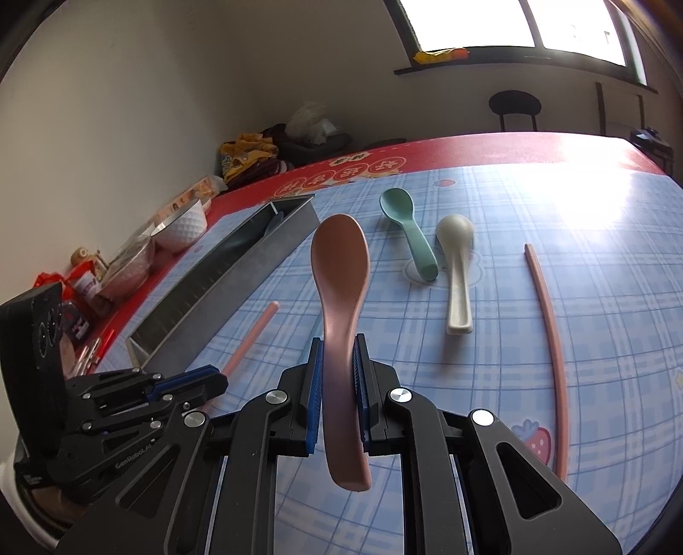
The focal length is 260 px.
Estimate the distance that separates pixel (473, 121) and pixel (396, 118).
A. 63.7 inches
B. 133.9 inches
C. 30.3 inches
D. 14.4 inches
D. 14.4 inches
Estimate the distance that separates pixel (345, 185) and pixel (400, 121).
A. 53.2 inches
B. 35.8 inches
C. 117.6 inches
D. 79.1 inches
B. 35.8 inches
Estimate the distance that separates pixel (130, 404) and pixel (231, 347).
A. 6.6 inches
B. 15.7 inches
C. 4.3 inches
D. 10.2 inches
C. 4.3 inches
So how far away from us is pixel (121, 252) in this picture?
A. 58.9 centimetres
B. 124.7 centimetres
A. 58.9 centimetres
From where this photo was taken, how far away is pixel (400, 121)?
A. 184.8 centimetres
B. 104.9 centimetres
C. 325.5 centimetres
B. 104.9 centimetres
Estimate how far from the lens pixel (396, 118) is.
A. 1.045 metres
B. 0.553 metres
A. 1.045 metres
